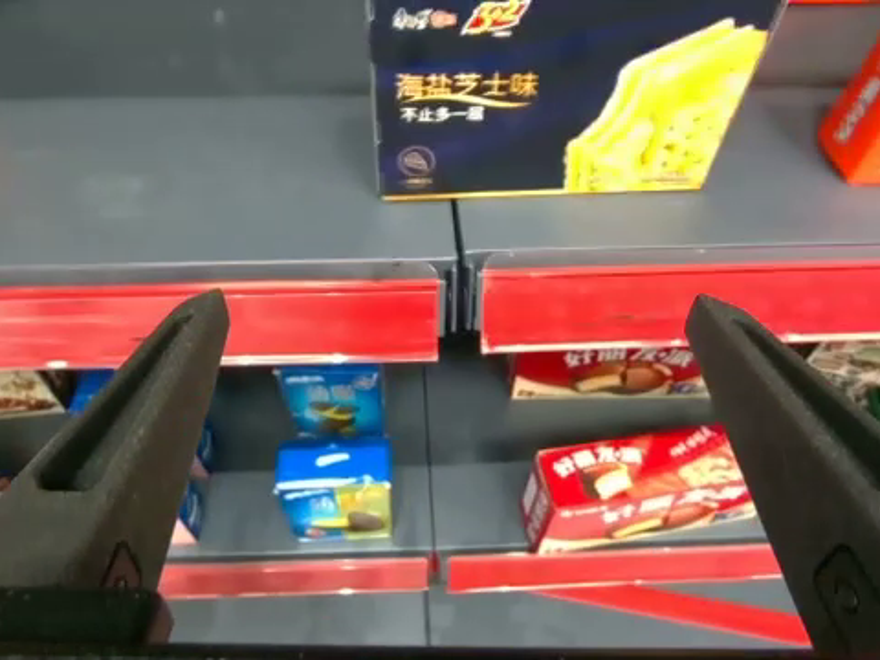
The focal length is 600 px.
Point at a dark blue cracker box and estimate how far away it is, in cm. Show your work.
Location: (334, 486)
Edge pixels: (275, 491), (389, 487)
Apparent size = √((389 - 275)² + (491 - 487)²) = 114 px
Real size ≈ 9.4 cm
Depth = focal length × real size / apparent size = 600 × 9.4 / 114 = 49.5 cm
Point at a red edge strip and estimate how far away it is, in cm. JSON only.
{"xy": [692, 611], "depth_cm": 89.4}
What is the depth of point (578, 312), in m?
0.27
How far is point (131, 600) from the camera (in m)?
0.06
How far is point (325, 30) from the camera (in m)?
0.40
